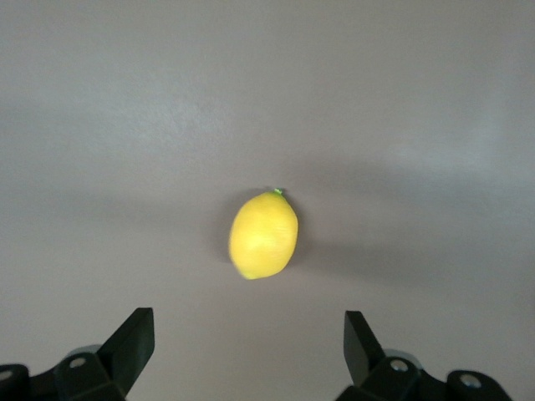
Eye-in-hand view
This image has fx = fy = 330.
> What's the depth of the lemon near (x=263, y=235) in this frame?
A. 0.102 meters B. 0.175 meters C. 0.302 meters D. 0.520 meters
C
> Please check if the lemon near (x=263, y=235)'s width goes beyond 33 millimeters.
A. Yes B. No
A
